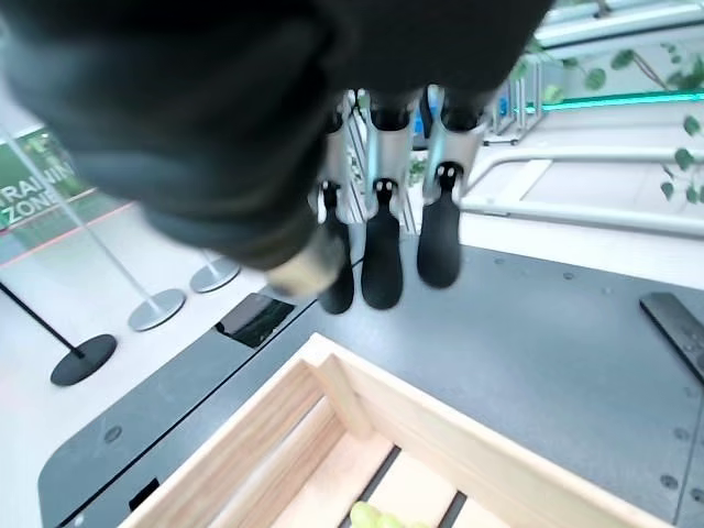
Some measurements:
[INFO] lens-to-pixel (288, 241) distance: 83 millimetres.
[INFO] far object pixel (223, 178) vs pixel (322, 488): Pixel (322, 488).
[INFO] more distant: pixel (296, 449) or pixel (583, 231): Pixel (583, 231).
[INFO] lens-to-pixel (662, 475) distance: 279 millimetres.
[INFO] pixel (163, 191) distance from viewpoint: 64 millimetres.
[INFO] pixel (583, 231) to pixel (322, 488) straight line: 1340 millimetres.
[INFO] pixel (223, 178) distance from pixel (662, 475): 401 millimetres.
